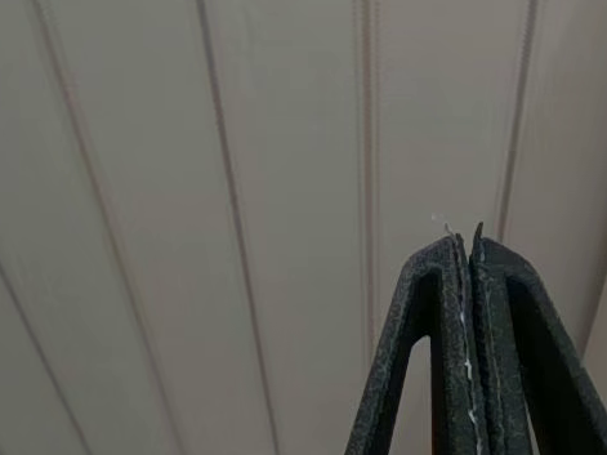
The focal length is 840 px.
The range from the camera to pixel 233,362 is 93 centimetres.
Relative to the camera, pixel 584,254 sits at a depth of 77 centimetres.
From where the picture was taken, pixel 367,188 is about 74 centimetres away.
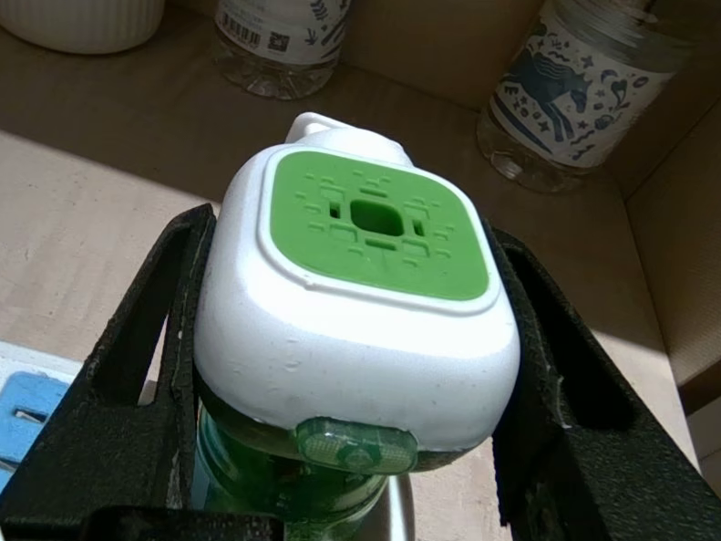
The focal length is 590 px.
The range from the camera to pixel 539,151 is 31 centimetres.
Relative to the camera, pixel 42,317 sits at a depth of 18 centimetres.
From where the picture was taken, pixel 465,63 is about 35 centimetres away.
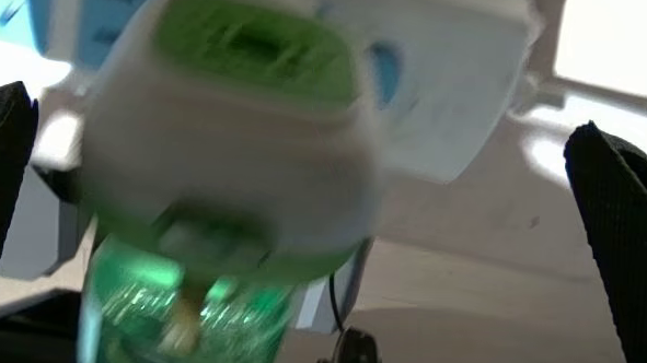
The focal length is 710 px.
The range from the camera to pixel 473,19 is 18 centimetres.
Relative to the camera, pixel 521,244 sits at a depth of 25 centimetres.
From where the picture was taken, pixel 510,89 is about 19 centimetres away.
